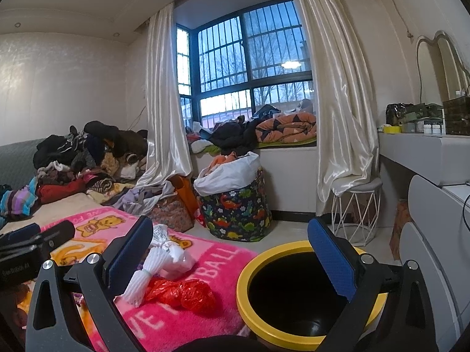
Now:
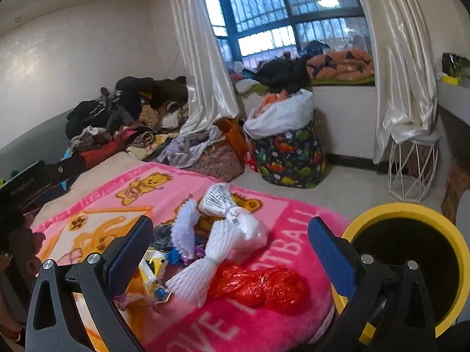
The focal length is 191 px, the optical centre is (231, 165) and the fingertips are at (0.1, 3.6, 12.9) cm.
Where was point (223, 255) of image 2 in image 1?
[155, 270]
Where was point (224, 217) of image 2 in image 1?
[159, 246]
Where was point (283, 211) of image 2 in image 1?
[208, 249]
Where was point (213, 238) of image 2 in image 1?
[149, 258]
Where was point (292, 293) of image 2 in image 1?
[200, 294]
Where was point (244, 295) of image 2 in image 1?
[167, 296]
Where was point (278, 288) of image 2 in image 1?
[189, 290]
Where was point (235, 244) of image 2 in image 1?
[164, 264]
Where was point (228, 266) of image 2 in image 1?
[159, 279]
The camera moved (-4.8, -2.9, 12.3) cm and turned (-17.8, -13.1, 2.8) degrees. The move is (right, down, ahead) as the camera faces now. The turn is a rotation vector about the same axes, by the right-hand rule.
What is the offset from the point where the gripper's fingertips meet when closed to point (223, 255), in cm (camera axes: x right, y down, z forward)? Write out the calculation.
In image 1: (155, 270)
Lens distortion: too large to triangulate
Estimated depth ≈ 23.9 cm
Right of the camera ≈ -1.1 cm
Down from the camera ≈ 12.3 cm
From the fingertips = (right, down, depth) − fingertips = (-1.1, 12.3, 23.9) − (0.1, 3.6, 12.9) = (-1.2, 8.7, 11.0) cm
Is that point where the fingertips would close? no
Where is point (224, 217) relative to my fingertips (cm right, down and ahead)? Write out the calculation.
In image 1: (159, 246)
Lens distortion: too large to triangulate
Estimated depth ≈ 35.1 cm
Right of the camera ≈ -1.2 cm
Down from the camera ≈ 9.9 cm
From the fingertips = (right, down, depth) − fingertips = (-1.2, 9.9, 35.1) − (0.1, 3.6, 12.9) = (-1.3, 6.3, 22.2) cm
Is that point where the fingertips would close? no
